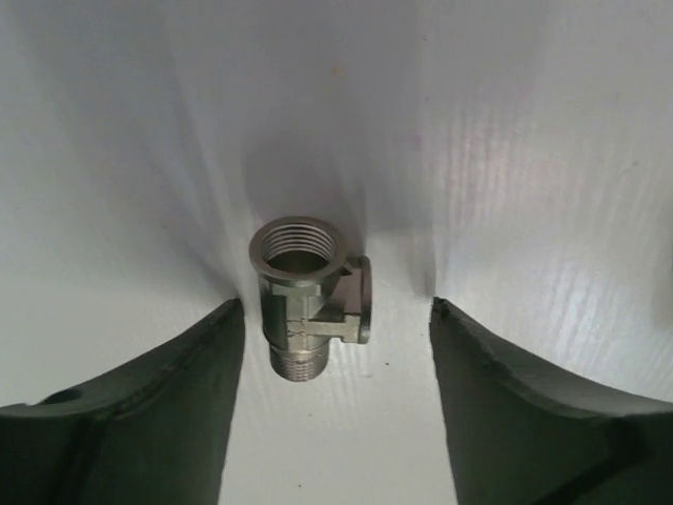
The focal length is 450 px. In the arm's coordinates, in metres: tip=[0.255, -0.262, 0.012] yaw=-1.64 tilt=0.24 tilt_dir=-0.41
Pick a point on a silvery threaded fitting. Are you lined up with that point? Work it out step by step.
Silvery threaded fitting: at (306, 300)
Where the gripper would land: (337, 308)
Gap right in the picture: about -0.010 m
Gap up in the picture: about 0.022 m
Picture right, in the arm's axes = (cos(yaw), sin(yaw)) = (cos(-1.64), sin(-1.64)) = (-0.069, -0.998)
Picture up, in the arm's axes = (-sin(yaw), cos(yaw)) = (0.998, -0.069)
Move = gap right * picture right + gap up * picture up = -0.010 * (-0.069, -0.998) + 0.022 * (0.998, -0.069) = (0.023, 0.008) m
Goal = tip + move = (0.255, -0.262) + (0.023, 0.008) = (0.278, -0.254) m
Distance to move = sqrt(0.023^2 + 0.008^2) = 0.024 m
Lined up (within 0.02 m)? 0.024 >= 0.02, so no
